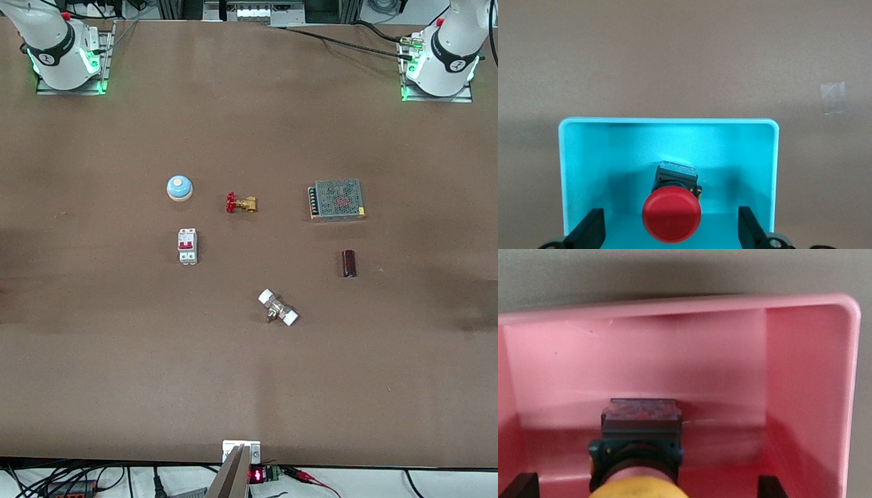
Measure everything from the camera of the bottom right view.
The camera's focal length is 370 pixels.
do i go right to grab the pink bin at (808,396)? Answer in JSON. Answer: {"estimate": true}
